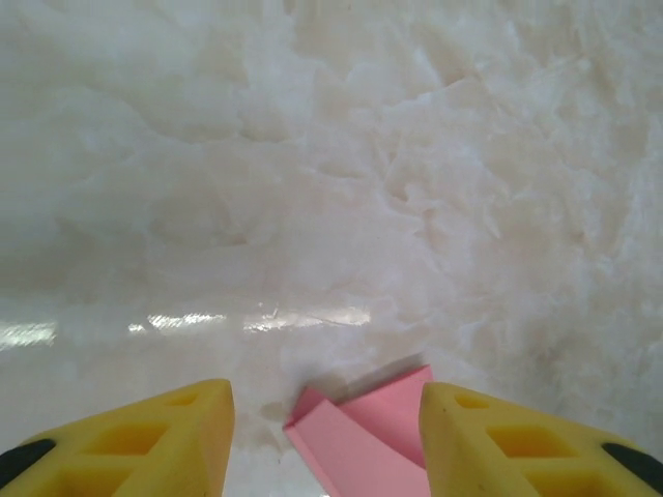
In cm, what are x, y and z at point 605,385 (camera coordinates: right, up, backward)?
(18.9, -9.0, -27.1)

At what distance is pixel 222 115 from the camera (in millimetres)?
163

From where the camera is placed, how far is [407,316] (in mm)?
198

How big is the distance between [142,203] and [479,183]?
176 millimetres

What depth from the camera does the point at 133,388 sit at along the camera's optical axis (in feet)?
0.458

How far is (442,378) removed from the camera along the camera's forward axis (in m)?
0.205

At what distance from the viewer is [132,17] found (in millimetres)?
150

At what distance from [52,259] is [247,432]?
9.3 cm

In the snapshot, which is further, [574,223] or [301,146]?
[574,223]

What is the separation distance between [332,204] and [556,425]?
0.425 ft

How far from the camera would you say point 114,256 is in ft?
0.460

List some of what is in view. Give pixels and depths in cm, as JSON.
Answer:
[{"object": "bench", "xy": [311, 155], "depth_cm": 18.0}, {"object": "pink-red folded paper plane", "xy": [373, 445], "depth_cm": 17.7}]

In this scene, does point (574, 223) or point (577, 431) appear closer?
point (577, 431)

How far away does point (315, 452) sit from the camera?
0.166m

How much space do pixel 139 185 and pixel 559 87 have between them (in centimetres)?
27.8

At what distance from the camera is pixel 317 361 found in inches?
6.82

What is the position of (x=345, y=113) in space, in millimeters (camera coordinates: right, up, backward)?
(10, 65, -191)

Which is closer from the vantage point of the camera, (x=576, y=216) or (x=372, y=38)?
(x=372, y=38)
